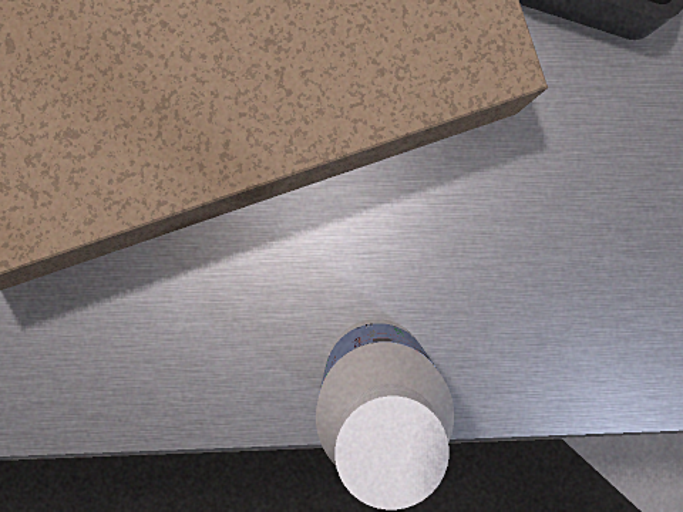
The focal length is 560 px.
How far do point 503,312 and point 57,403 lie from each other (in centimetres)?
20.0

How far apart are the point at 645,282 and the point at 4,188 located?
26.4 centimetres

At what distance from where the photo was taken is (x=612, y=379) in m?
0.25

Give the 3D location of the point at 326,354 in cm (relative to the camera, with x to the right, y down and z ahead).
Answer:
(-0.6, 4.4, 25.2)

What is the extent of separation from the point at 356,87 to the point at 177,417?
161 millimetres

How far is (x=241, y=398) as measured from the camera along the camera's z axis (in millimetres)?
253

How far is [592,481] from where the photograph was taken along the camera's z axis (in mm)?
879

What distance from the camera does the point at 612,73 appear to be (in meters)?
0.25

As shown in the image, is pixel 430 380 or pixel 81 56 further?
pixel 81 56

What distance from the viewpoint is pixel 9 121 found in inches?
8.27

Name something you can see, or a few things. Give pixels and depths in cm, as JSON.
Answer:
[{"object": "bottle", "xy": [384, 416], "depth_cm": 14.7}]

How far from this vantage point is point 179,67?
8.21 inches

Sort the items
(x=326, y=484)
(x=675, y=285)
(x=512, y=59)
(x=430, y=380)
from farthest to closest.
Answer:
(x=326, y=484) > (x=675, y=285) > (x=512, y=59) > (x=430, y=380)

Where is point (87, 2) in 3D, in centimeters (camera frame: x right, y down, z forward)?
(-9.1, -9.1, 20.9)

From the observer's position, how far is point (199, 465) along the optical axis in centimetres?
102.7

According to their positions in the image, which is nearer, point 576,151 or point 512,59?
point 512,59

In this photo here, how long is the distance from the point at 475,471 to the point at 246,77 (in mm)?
890

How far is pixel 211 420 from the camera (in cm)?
25.4
